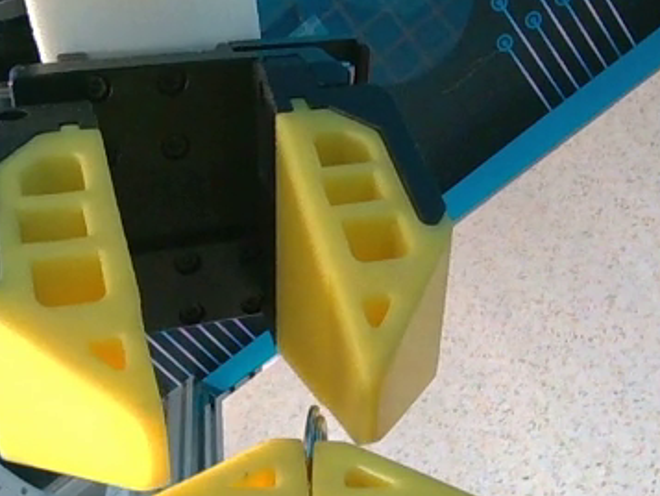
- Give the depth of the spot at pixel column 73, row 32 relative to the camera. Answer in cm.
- Roughly 15.4cm
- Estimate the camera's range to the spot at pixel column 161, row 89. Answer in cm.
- Roughly 15.2cm
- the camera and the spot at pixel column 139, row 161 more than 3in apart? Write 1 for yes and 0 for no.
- 1
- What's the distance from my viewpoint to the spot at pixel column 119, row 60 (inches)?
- Roughly 5.9in
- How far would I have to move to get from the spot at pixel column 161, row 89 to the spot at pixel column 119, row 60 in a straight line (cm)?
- Roughly 1.1cm
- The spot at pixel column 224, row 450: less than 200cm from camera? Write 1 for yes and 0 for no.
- 1
